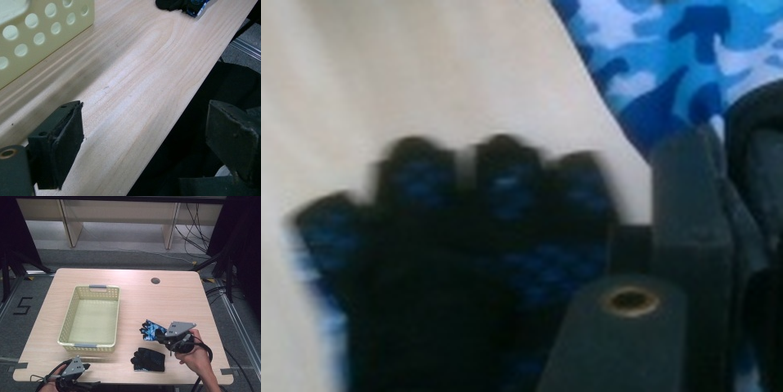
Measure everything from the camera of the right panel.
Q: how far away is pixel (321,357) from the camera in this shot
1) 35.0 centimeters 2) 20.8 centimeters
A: 2) 20.8 centimeters
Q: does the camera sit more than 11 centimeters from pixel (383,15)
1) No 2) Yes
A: 2) Yes
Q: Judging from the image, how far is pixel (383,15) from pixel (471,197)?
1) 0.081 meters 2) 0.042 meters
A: 1) 0.081 meters
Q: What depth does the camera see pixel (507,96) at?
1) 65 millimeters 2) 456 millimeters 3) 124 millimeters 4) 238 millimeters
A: 4) 238 millimeters
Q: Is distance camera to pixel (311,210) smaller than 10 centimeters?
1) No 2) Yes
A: 1) No
